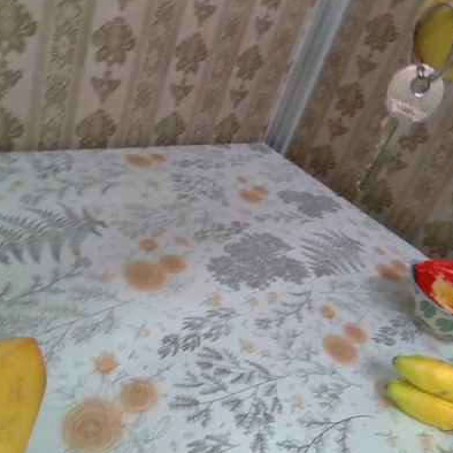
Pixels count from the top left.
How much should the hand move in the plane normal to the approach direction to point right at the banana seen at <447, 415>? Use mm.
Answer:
right: 178 millimetres, down: 295 millimetres
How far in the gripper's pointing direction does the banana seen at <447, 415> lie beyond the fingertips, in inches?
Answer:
roughly 8.3 inches
